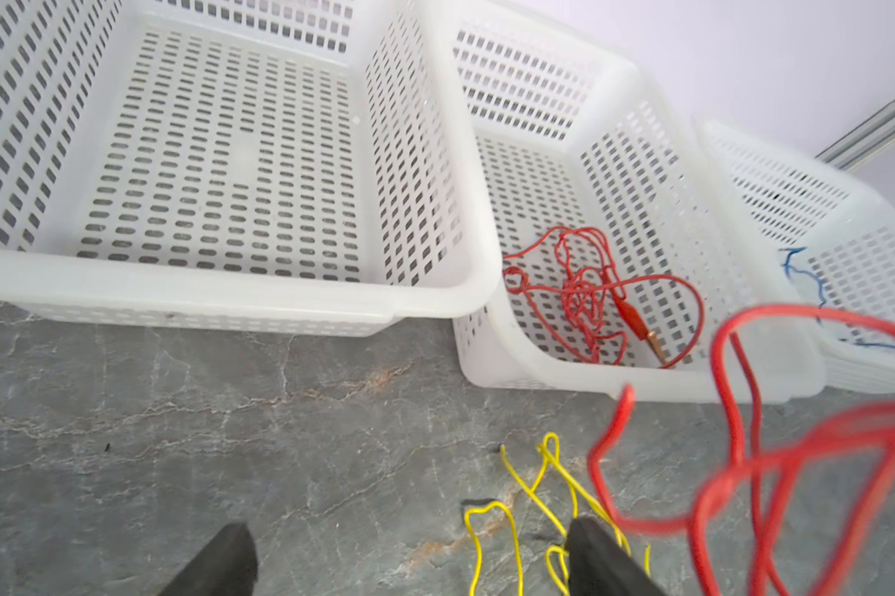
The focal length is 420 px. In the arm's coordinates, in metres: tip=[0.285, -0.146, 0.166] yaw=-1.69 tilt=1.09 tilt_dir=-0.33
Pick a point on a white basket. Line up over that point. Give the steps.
White basket: at (192, 109)
Where the gripper would land: (287, 584)
Error right in the image ≈ -0.114 m
Error up in the image ≈ 0.289 m
Image right, in the arm's axes = (cos(yaw), sin(yaw)) = (cos(-1.69), sin(-1.69)) = (-0.119, -0.993)
Image up, in the arm's axes = (-sin(yaw), cos(yaw)) = (0.993, -0.119)
Move = error right · image right + error up · image up = -0.114 · (-0.119, -0.993) + 0.289 · (0.993, -0.119) = (0.301, 0.079) m
Goal = tip + move = (0.285, -0.146) + (0.301, 0.079) = (0.586, -0.067) m
Distance to move = √(0.301² + 0.079²) = 0.311 m
Lined up before the move (within 0.02 m)? 0.311 ≥ 0.02, so no
